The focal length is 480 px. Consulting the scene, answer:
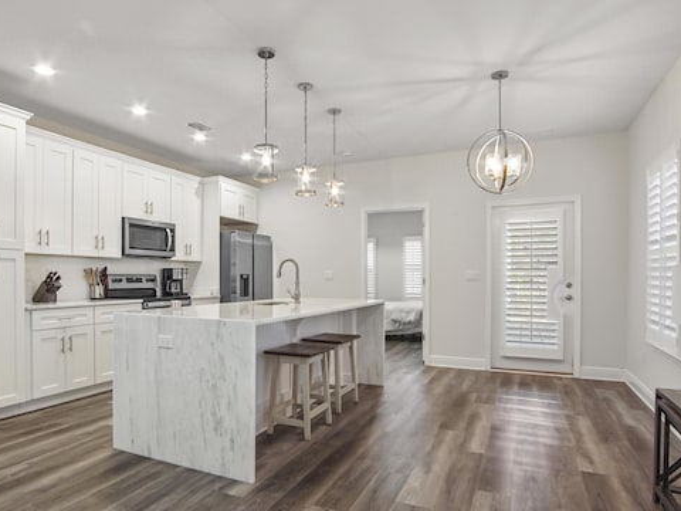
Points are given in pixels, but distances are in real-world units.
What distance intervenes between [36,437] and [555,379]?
4.76m

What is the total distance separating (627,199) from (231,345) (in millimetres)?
4522

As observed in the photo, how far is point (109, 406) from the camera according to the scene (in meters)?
3.83

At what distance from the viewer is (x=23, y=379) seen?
3488 mm

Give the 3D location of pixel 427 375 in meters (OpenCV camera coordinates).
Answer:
(0.93, 1.30, 5.30)

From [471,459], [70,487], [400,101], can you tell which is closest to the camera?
[70,487]

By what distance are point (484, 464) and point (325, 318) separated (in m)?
1.94

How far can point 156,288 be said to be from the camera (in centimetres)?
540

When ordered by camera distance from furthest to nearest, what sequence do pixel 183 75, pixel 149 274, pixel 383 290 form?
pixel 383 290 → pixel 149 274 → pixel 183 75

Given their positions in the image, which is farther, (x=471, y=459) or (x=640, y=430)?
(x=640, y=430)

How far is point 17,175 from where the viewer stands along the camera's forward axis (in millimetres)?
3513

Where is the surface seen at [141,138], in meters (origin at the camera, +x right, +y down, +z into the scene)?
(-2.14, -1.26, 4.97)

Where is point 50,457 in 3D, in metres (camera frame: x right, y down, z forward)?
(-1.72, 1.20, 2.70)

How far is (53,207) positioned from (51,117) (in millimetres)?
890

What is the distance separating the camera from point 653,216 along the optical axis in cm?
407

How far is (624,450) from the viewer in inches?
123

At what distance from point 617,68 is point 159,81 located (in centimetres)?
333

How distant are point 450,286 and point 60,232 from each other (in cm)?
421

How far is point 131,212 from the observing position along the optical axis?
15.8 feet

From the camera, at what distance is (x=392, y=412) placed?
12.7 feet

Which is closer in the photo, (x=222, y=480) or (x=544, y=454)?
(x=222, y=480)

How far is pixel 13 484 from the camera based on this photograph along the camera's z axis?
7.67 ft

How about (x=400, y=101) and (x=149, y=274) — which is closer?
(x=400, y=101)
